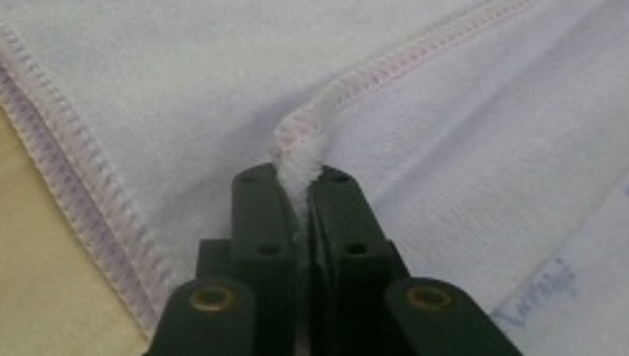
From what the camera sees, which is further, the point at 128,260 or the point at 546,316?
the point at 546,316

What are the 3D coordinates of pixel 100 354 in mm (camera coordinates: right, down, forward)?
(-34, 28, 85)

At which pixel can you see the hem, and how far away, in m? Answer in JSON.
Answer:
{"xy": [296, 143], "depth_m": 0.112}

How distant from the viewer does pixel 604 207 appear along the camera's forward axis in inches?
6.20

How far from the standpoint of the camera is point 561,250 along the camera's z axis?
14.1cm

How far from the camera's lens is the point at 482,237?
0.425ft

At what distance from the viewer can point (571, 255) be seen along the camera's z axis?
142 millimetres

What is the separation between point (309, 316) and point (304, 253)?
1.1 centimetres

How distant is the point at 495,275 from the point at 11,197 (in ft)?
0.336

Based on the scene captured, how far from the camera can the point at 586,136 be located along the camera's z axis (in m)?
0.168

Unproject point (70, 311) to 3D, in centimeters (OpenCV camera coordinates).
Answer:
(-4.2, 2.3, 9.1)

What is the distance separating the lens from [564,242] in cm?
14.3

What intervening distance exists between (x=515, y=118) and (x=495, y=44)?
0.99 inches

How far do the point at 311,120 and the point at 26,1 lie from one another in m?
0.068

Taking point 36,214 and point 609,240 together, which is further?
point 609,240

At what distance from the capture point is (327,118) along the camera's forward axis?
124 millimetres

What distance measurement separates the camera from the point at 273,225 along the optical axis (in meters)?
0.086

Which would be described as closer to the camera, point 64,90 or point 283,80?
point 64,90
